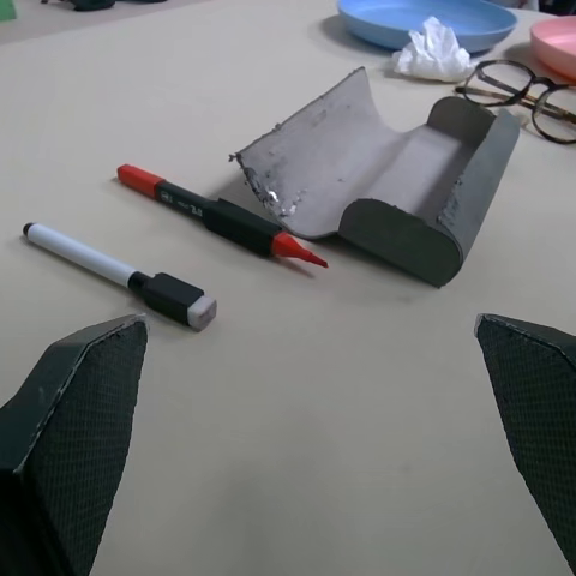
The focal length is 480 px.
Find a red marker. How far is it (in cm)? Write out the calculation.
Position in the image: (222, 216)
Opposite edges: (215, 232), (229, 202)
Size in the image = sqrt((229 - 215)^2 + (232 - 202)^2) = 33 px
Physical size ≈ 1.7 cm
Depth = focal length * physical size / size in the image = 480 * 1.7 / 33 = 24.7 cm
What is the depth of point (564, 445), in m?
0.07
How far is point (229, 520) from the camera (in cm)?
13.2
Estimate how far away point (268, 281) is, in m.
0.21
